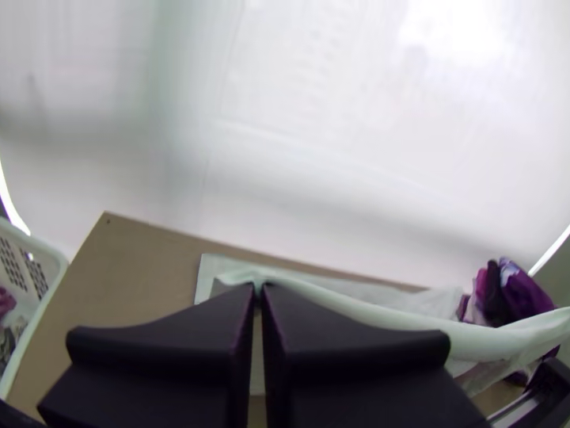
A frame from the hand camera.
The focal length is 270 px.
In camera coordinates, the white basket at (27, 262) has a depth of 39.2 cm.
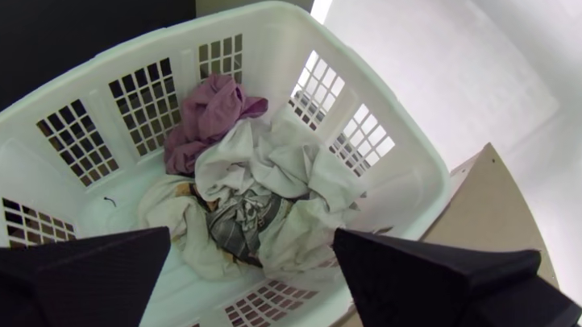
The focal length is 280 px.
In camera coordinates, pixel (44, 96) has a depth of 24.7 cm.
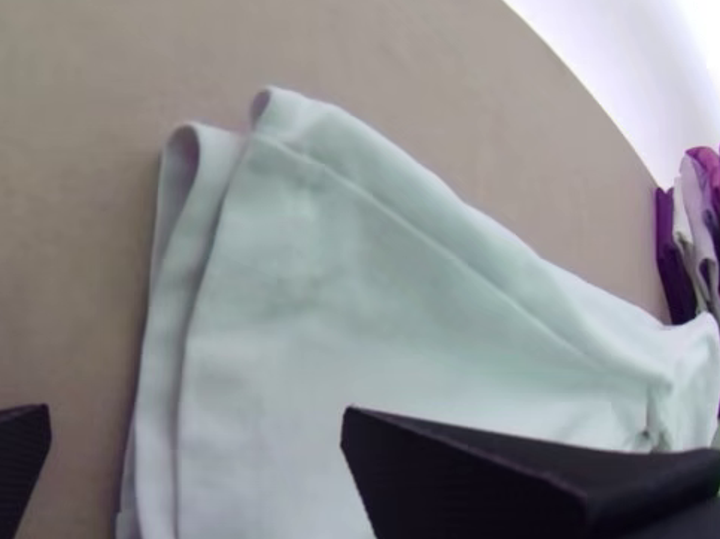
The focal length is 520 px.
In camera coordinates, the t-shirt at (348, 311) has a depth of 15.2 cm.
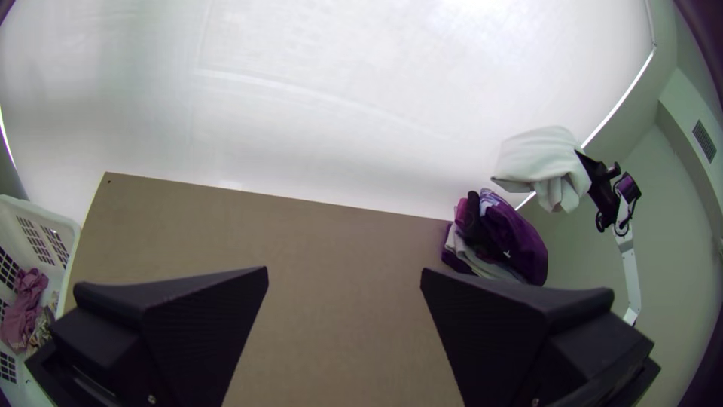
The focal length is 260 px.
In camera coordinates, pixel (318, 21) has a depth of 33.5 cm.
